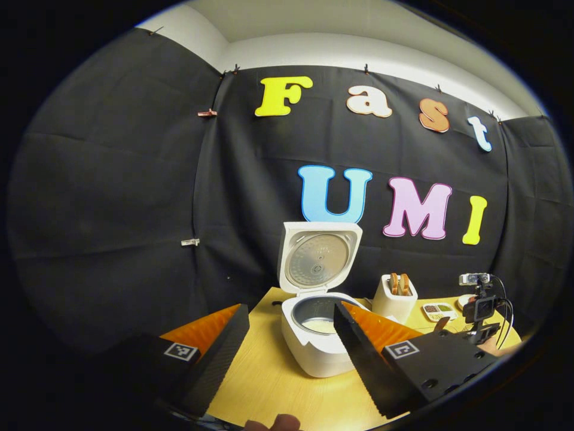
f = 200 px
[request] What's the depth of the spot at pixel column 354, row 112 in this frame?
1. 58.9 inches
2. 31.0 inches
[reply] 2
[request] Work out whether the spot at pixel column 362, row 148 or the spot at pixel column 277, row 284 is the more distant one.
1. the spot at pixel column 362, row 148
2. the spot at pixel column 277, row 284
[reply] 2
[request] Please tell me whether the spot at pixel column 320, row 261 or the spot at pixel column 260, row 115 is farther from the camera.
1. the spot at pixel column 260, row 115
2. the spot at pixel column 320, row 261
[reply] 1
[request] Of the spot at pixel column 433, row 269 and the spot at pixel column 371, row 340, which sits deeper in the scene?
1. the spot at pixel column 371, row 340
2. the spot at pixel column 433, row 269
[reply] 2
